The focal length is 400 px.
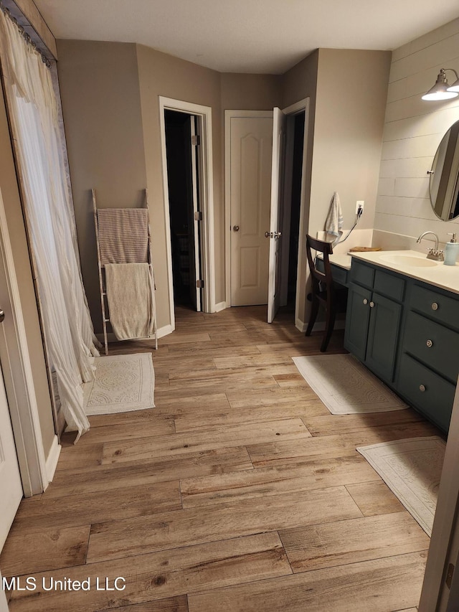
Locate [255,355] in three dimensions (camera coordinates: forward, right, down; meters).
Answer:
(3.48, 0.23, 0.43)

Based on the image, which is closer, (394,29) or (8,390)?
(8,390)

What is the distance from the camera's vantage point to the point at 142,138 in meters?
3.40

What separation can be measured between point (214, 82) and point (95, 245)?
2081 mm

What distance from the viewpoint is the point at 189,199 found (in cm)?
450

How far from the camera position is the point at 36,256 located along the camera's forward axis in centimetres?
208

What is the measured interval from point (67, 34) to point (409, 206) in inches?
117

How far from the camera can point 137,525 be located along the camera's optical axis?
1.77 metres

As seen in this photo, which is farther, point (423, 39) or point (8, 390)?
point (423, 39)

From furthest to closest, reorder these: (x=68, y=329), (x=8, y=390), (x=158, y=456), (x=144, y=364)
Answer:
(x=144, y=364) → (x=68, y=329) → (x=158, y=456) → (x=8, y=390)

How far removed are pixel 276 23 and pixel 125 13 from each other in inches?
40.4

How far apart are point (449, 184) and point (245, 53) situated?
2044mm

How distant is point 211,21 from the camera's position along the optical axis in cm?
275

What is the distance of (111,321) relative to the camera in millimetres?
3578

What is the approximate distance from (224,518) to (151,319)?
2.16m

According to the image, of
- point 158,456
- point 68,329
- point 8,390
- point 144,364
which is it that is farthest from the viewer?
point 144,364

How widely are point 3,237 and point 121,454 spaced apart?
1.31 metres

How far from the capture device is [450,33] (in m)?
2.72

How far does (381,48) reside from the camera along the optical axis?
3.28m

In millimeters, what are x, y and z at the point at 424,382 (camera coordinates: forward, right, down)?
(2420, 1185, 467)

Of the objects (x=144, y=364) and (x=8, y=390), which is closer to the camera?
(x=8, y=390)

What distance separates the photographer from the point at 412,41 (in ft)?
10.1

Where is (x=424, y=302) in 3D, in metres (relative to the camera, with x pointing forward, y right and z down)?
(2.37, 1.16, -0.02)
